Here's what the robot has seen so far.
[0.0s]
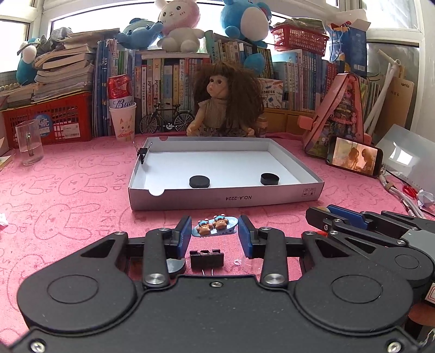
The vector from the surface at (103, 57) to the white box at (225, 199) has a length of 524 mm.
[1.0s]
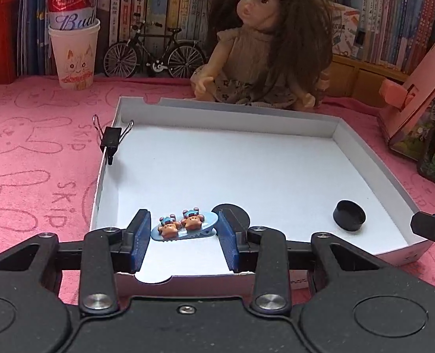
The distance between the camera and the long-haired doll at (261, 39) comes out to 379 mm.
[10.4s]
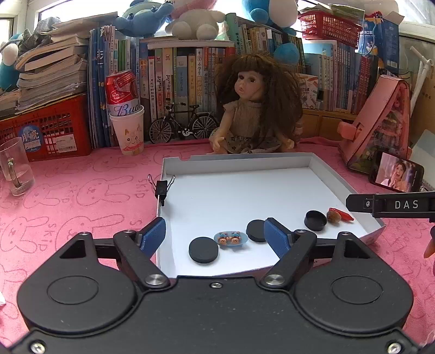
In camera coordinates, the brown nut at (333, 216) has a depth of 260 mm.
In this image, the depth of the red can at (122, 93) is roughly 343 mm.
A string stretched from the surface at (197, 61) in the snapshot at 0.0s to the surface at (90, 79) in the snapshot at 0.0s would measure 328 mm.
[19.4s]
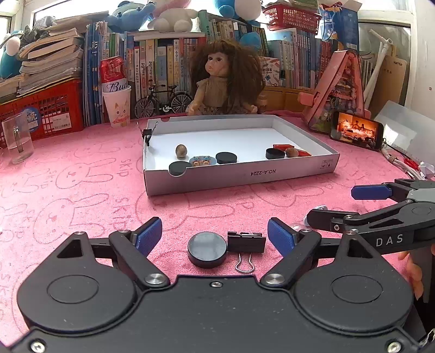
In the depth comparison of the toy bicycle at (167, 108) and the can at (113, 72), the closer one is the can.
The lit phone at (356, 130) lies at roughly 437 mm from the camera.
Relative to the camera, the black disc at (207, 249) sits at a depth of 160 mm.
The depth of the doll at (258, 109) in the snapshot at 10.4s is 406 mm.
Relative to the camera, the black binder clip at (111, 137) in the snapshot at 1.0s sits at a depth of 247 mm.
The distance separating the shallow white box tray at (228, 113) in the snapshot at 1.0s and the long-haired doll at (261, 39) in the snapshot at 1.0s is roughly 127 mm.
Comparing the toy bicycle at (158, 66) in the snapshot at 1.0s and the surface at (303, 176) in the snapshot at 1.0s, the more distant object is the toy bicycle at (158, 66) in the snapshot at 1.0s.
